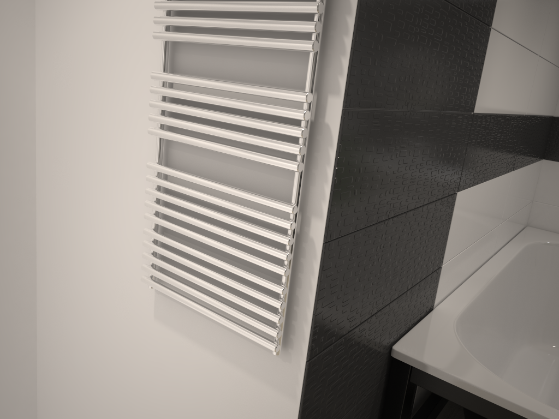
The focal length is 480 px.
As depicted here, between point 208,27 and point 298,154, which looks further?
point 208,27

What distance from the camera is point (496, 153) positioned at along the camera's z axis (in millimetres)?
2054

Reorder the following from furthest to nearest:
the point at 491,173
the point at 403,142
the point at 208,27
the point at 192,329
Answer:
the point at 491,173
the point at 192,329
the point at 403,142
the point at 208,27

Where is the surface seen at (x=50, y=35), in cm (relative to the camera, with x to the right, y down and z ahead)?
(-73, -50, 155)

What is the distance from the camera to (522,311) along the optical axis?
2.88 m

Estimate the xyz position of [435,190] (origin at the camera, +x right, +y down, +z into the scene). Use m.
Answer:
(0.49, -0.01, 1.51)

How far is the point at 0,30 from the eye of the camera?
1512mm

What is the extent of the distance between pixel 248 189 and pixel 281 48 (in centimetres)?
33

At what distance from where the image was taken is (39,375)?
1.89 m

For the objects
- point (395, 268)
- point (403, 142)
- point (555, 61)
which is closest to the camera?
point (403, 142)

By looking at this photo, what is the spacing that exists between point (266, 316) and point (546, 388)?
2.16 metres

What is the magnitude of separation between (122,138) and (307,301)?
0.73 metres

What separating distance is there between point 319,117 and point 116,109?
0.68 meters

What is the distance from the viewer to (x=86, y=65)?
145 centimetres

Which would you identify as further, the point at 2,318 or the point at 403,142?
the point at 2,318

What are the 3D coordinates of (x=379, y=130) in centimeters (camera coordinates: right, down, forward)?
(23, -14, 109)

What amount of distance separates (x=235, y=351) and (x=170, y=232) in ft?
1.17

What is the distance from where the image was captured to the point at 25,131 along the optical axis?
1646 millimetres

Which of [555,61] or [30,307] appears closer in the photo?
[30,307]

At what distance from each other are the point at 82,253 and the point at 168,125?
26.0 inches

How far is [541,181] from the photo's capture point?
3155mm

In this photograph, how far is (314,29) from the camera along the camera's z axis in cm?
91

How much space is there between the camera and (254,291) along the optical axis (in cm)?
108
